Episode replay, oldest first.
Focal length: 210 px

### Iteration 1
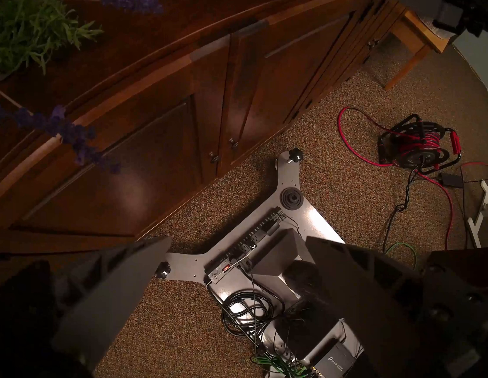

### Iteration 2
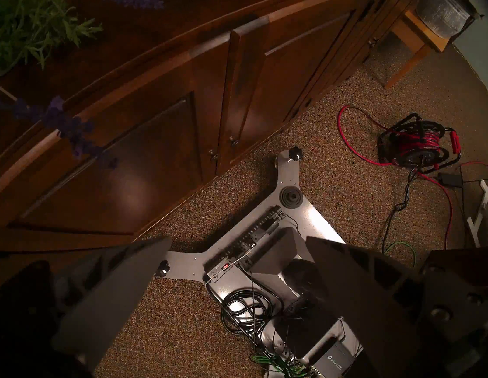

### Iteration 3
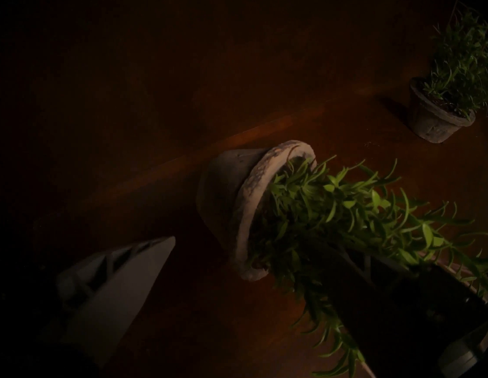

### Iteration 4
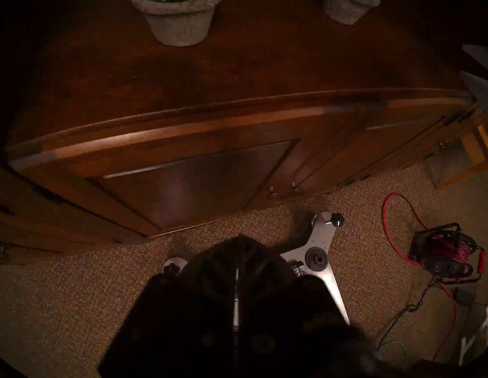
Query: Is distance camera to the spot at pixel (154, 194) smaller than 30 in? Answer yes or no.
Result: yes
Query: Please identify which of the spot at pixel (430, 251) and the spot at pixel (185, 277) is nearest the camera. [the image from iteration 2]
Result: Between the spot at pixel (430, 251) and the spot at pixel (185, 277), the one that comes first in depth is the spot at pixel (185, 277).
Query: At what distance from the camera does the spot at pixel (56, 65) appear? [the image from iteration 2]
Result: The spot at pixel (56, 65) lies at roughly 7 in from the camera.
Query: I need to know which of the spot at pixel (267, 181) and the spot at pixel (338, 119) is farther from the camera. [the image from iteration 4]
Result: As for the spot at pixel (267, 181) and the spot at pixel (338, 119), the farther away is the spot at pixel (267, 181).
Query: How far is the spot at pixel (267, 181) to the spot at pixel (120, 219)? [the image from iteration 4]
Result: Measured in 3D, the distance from the spot at pixel (267, 181) to the spot at pixel (120, 219) is 13 in.
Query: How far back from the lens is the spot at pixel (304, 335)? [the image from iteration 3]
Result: The spot at pixel (304, 335) lies at roughly 6 in from the camera.
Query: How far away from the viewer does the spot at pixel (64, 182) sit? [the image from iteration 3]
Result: Looking through the camera, the spot at pixel (64, 182) is about 7 in away.
